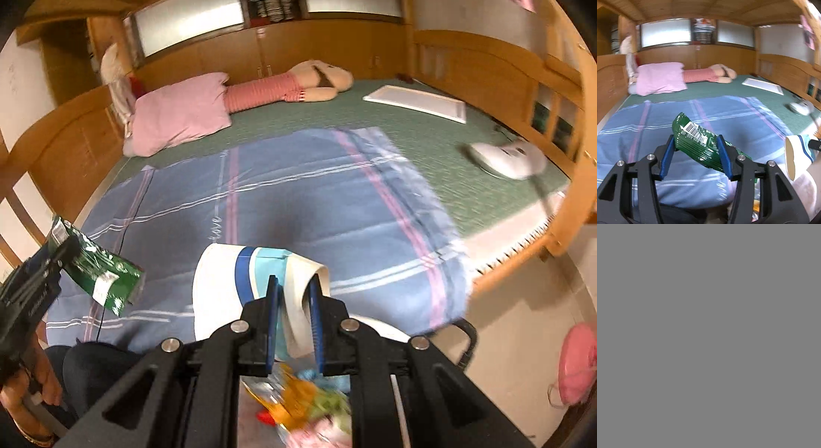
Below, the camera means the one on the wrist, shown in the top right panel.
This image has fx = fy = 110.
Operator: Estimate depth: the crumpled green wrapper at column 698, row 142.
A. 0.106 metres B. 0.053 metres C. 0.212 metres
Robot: A
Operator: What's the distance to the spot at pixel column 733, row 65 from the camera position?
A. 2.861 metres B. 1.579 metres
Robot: B
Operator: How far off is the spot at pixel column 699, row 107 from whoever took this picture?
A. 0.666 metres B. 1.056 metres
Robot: A
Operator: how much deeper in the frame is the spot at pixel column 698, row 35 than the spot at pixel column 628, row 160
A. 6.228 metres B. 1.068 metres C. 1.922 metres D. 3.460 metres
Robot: B
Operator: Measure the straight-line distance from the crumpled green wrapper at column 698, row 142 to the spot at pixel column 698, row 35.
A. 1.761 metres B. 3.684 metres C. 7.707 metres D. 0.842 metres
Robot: A
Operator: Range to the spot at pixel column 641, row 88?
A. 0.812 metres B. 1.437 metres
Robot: A
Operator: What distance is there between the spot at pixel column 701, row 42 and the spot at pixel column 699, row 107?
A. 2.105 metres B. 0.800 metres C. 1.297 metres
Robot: C
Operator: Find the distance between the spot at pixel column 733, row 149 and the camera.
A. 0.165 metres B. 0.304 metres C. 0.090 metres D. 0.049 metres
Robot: C
